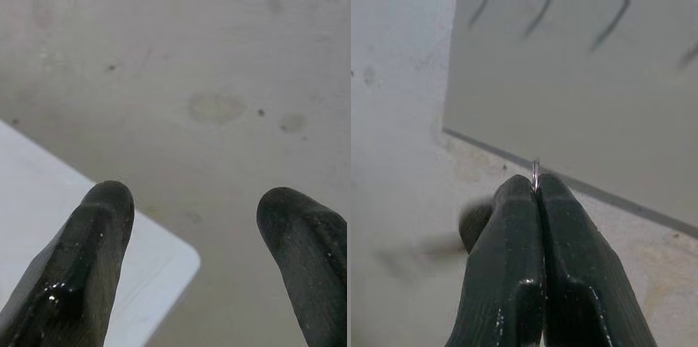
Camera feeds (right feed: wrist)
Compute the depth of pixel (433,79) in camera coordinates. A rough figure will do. Approx. 0.33 meters.
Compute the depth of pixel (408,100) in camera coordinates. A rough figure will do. Approx. 0.36 meters.
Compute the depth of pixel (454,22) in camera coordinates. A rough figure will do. Approx. 0.30 meters.
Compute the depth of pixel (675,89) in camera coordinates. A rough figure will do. Approx. 0.22 meters.
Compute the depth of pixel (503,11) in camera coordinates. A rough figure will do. Approx. 0.27 meters.
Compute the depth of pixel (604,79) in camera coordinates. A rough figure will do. Approx. 0.24 meters.
